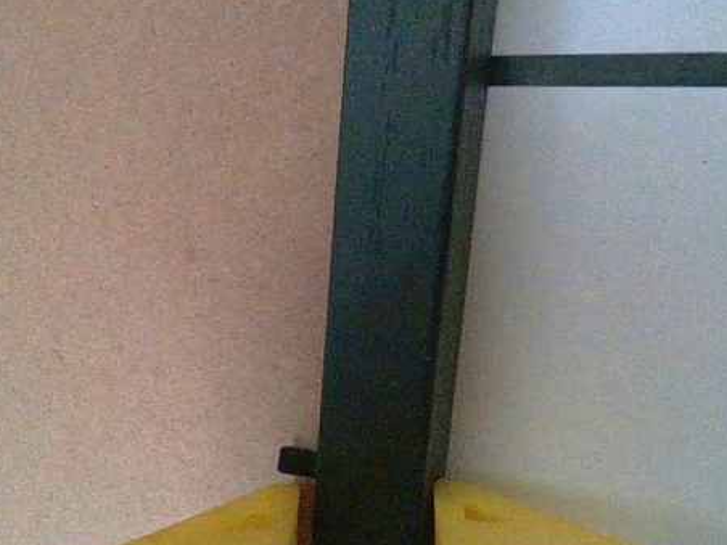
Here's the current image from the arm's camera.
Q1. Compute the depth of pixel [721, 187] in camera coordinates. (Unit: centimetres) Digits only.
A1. 7.7

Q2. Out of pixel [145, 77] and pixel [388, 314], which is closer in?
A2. pixel [388, 314]

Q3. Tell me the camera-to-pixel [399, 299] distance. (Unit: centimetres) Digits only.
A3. 8.1

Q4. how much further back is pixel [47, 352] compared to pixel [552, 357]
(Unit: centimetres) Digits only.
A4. 3.3

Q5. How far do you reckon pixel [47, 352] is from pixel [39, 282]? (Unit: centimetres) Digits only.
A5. 1.4

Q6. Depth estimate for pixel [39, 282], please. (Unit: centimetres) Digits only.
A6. 11.8

